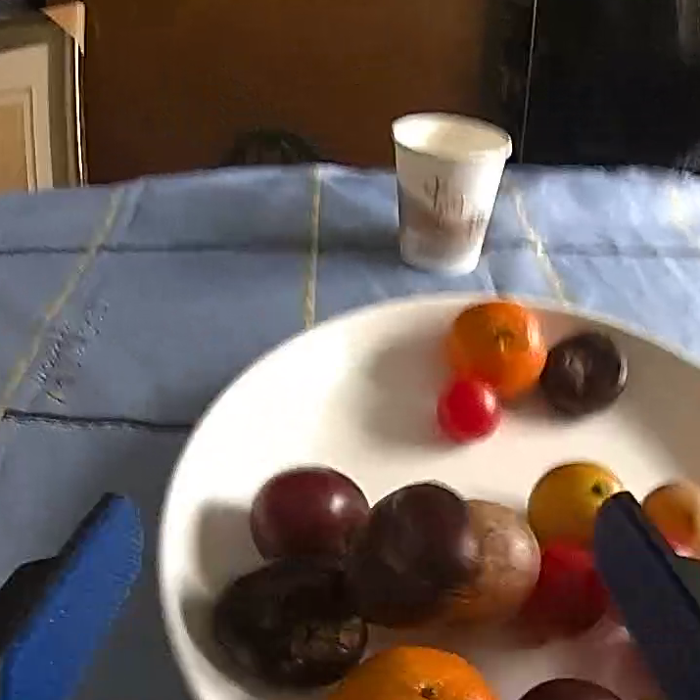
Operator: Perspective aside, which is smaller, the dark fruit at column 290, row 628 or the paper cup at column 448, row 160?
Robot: the dark fruit
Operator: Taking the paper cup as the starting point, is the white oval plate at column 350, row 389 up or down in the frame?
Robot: down
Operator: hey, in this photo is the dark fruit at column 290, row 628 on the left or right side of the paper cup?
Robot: left
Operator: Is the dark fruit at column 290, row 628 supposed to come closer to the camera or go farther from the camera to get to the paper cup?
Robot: farther
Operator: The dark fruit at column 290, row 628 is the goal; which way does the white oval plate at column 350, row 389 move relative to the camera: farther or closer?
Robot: closer
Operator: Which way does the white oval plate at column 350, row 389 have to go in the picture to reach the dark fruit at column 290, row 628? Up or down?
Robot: down
